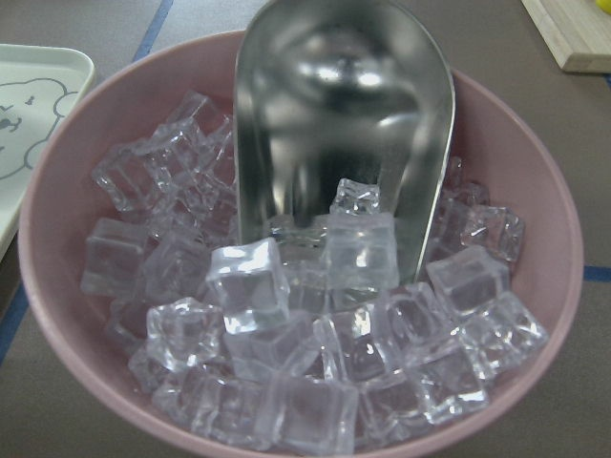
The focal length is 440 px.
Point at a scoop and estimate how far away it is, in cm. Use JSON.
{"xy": [345, 94], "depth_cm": 20.8}
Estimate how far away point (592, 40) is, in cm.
38.3
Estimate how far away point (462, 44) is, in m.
0.40
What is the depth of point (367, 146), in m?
0.21
